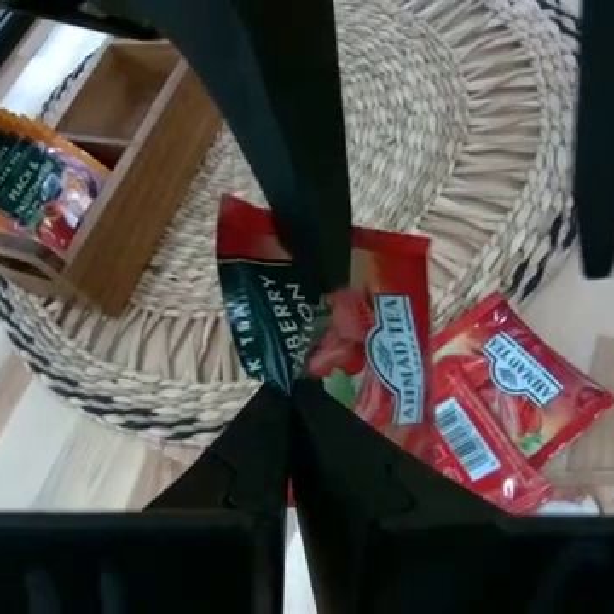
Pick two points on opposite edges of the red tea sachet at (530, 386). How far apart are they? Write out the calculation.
True span ~ 6.2 cm
Endpoints: (462, 317), (577, 434)
Span in pixels = sqrt((577 - 462)**2 + (434 - 317)**2) = 164 px
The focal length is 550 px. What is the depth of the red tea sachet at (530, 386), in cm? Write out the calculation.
Distance = focal length * true span / span in pixels = 550 * 6.2 / 164 = 20.8 cm
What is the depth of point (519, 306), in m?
0.238
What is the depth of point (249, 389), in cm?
26.2
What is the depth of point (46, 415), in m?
0.301
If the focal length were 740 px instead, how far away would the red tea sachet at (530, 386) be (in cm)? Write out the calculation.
Distance = focal length * true span / span in pixels = 740 * 6.2 / 164 = 28.0 cm
